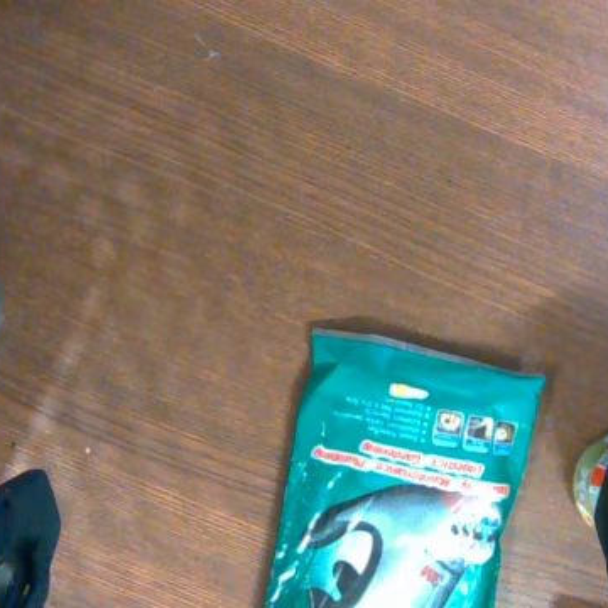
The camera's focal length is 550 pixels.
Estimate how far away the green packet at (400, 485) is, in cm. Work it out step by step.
Actual size ~ 12.8 cm
Edges: (291, 465), (510, 505)
Apparent size = sqrt((510 - 291)**2 + (505 - 465)**2) = 223 px
Depth = focal length * actual size / apparent size = 550 * 12.8 / 223 = 31.6 cm
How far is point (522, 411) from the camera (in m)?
0.318
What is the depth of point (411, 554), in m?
0.309
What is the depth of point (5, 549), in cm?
8.0
